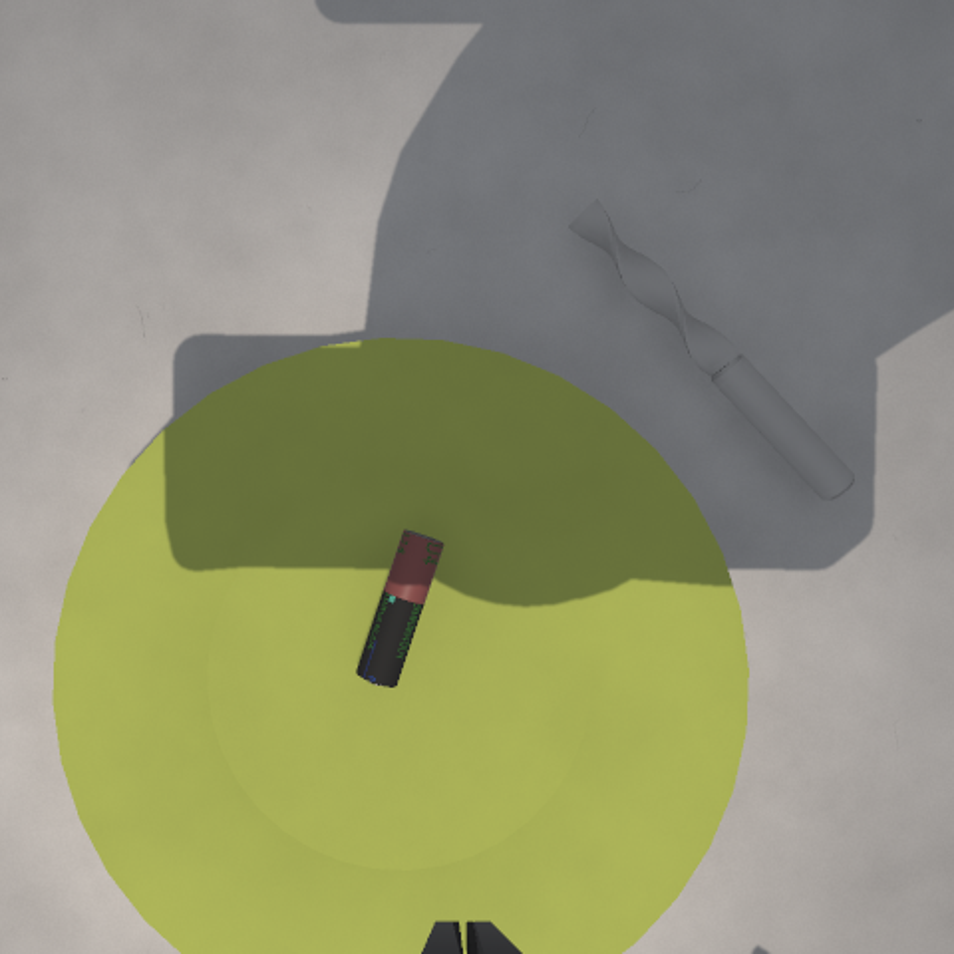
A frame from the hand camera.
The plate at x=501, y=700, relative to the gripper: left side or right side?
right
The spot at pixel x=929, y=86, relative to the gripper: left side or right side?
right
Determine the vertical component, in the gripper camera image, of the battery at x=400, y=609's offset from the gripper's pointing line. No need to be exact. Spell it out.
up by twenty-one millimetres
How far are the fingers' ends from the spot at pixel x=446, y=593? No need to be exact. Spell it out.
one hundred seventy-six millimetres
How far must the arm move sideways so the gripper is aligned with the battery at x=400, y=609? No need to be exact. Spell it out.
left by nine millimetres
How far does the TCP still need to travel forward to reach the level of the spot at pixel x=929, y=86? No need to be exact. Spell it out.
one hundred eighty-four millimetres
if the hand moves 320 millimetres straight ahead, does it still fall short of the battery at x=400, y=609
no
